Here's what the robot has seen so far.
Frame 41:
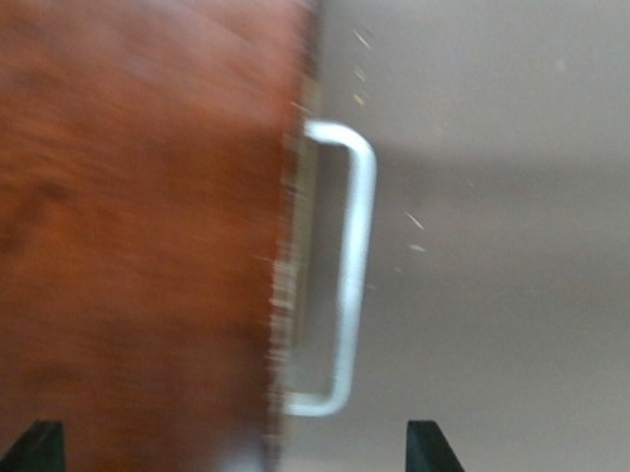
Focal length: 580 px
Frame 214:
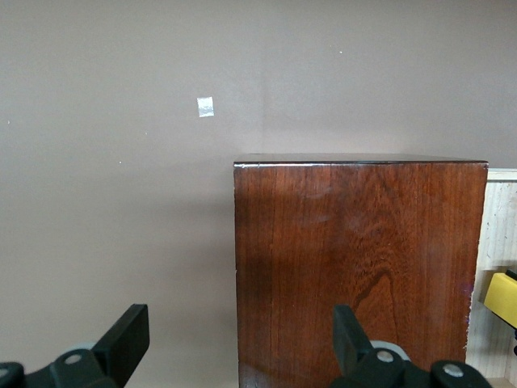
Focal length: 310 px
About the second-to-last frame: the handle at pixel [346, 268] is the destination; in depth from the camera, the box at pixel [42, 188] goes farther
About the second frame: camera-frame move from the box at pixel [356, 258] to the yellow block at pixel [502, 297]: 0.204 meters to the right, 0.062 meters down and 0.063 meters forward
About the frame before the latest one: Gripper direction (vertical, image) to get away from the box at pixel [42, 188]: down.
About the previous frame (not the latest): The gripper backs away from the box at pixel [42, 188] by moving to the right.
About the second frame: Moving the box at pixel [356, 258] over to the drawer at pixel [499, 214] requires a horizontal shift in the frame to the right.
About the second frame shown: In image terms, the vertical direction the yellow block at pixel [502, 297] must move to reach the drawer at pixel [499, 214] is up.
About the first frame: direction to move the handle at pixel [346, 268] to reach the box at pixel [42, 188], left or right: left
